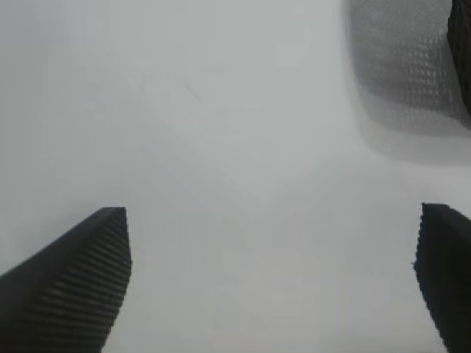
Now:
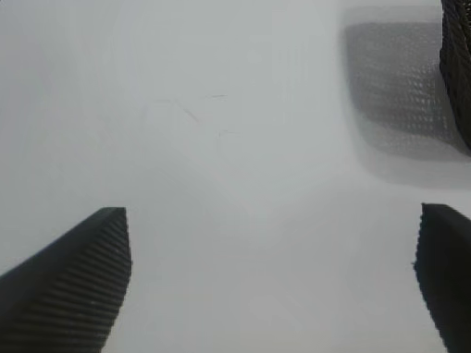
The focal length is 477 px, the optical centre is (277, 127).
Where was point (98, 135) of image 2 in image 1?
[92, 109]
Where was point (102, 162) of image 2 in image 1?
[96, 137]
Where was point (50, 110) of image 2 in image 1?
[41, 82]
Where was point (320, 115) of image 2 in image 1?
[322, 88]
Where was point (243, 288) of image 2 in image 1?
[242, 268]
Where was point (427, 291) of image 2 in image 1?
on the gripper
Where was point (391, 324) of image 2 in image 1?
[392, 304]
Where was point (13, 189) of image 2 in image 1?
[6, 166]
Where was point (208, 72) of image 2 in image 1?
[205, 42]
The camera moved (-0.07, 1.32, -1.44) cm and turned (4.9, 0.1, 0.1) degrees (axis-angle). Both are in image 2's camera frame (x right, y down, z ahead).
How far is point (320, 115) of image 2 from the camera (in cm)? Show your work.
Match in image 1: (322, 88)
Lens distortion: small
Without the rotation = (322, 88) rotated by (-4.9, -0.1, -0.1) degrees = (321, 129)
Parallax in y = 129 - 115 = 14 px
Pixels from centre = 129 - 127 = 2 px
Depth = (focal length · move down - pixels from centre · move ahead) / parallax = (477 · 1.32 - 2 · (-1.44)) / 14 = (629.64 - (-2.88)) / 14 = 632.52 / 14 = 45.2 cm
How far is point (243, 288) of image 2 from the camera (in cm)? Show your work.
Match in image 1: (242, 268)
Lens distortion: small
Without the rotation = (242, 268) rotated by (-4.9, -0.1, -0.1) degrees = (240, 314)
Parallax in y = 314 - 288 = 26 px
Pixels from centre = 314 - 127 = 187 px
Depth = (focal length · move down - pixels from centre · move ahead) / parallax = (477 · 1.32 - 187 · (-1.44)) / 26 = (629.64 - (-269.28)) / 26 = 898.92 / 26 = 34.6 cm
